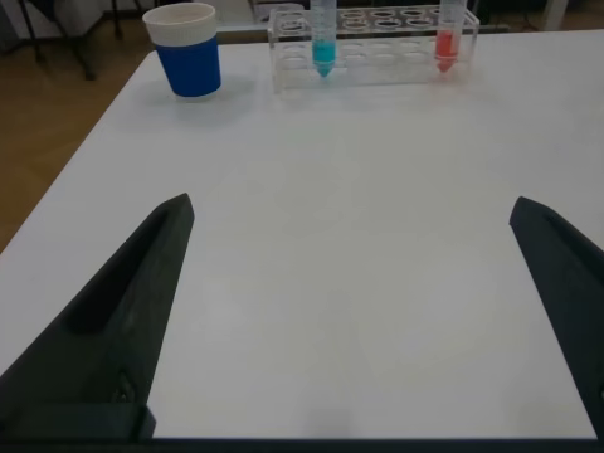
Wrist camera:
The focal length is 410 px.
[request] Would point <256, 385> be more than 10 centimetres from the camera in this shot?
[reply] Yes.
[request] Compare the depth of point <297, 394> and point <316, 206>. Which is farther?
[reply] Point <316, 206>.
[request] Between point <43, 57> and point <240, 286>, which is at greater depth?
[reply] Point <43, 57>.
[request] Given point <437, 329> and point <418, 139>, return the one closer to the camera.
[reply] Point <437, 329>.
[request] Next, the distance between point <297, 394> and point <43, 57>.
[reply] 309.8 centimetres.
